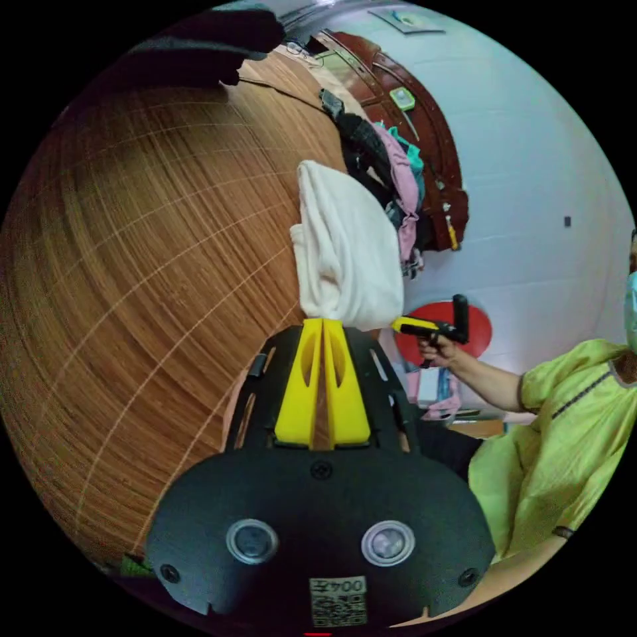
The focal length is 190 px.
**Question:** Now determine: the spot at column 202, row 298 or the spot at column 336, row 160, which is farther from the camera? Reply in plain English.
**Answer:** The spot at column 336, row 160 is the farther one.

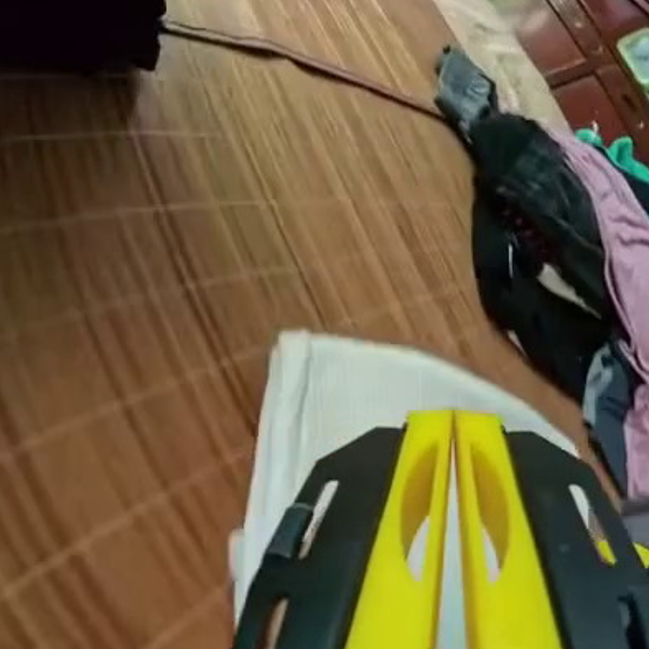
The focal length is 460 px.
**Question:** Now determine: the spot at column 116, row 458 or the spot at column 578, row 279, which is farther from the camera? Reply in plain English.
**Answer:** The spot at column 578, row 279 is the farther one.

